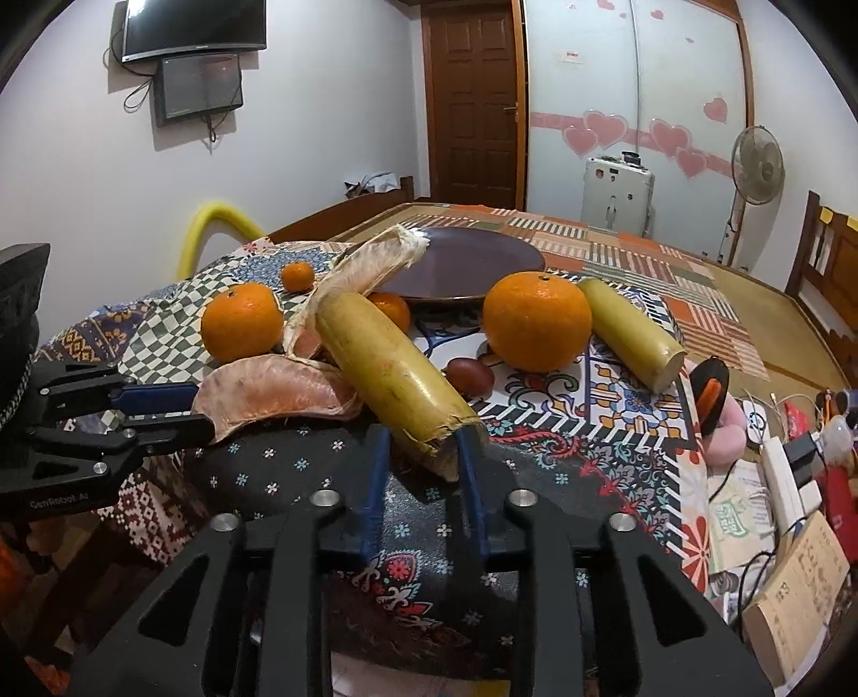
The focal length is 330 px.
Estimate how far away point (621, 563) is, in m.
0.051
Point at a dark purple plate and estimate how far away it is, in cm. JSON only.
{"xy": [472, 263], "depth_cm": 30.8}
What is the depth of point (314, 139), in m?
1.497
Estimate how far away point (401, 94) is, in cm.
205.1
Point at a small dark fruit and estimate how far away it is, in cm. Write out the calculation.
Pixel: (471, 375)
Edges: (453, 358), (489, 397)
Size in the image = sqrt((489 - 453)^2 + (397 - 358)^2) = 53 px
Physical size ≈ 2.8 cm
Depth = focal length * physical size / size in the image = 330 * 2.8 / 53 = 17.4 cm
